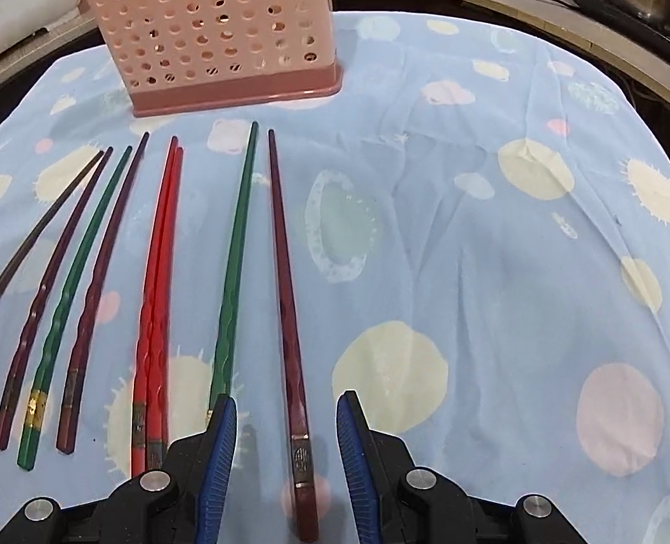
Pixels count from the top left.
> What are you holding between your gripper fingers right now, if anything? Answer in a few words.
Nothing, the fingers are open
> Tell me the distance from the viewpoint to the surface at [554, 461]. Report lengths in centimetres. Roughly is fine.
12
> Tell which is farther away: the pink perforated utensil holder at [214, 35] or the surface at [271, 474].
pink perforated utensil holder at [214, 35]
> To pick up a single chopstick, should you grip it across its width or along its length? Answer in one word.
Width
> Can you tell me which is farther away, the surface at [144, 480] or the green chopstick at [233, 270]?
green chopstick at [233, 270]
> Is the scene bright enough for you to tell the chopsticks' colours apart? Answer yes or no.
Yes
